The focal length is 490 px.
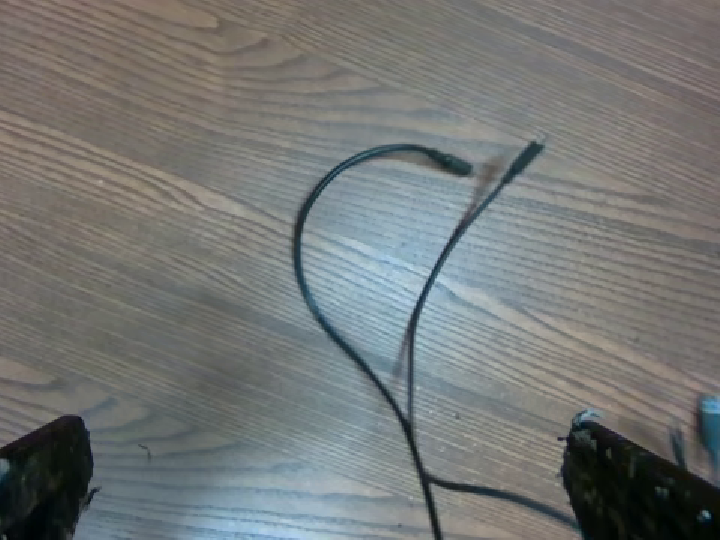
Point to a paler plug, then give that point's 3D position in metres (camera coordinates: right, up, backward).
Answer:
(528, 147), at (0.130, 0.095, -0.384)

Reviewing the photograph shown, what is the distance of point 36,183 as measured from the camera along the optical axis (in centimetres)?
33.0

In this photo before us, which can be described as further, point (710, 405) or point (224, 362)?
point (710, 405)

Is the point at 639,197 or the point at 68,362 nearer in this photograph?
the point at 68,362

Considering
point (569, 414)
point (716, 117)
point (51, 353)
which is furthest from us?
point (716, 117)

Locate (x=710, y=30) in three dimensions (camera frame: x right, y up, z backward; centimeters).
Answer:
(28.6, 19.6, -41.3)

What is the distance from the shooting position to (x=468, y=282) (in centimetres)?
37.2

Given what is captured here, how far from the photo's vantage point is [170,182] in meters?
0.343

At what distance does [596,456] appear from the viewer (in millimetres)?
86

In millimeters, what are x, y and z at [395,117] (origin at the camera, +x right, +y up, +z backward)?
(26, 115, -370)

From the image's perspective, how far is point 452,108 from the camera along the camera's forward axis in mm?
377

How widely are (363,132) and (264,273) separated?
12.8 centimetres

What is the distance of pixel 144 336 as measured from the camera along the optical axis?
1.101ft

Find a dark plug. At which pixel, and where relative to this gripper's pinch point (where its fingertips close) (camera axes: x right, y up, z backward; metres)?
(452, 162), offset (0.076, 0.115, -0.279)

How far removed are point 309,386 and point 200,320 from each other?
0.092m

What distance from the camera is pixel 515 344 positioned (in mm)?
374

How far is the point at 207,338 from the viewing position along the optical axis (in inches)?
13.45

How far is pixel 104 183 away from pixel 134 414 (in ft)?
0.542

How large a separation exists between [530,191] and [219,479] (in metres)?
0.314
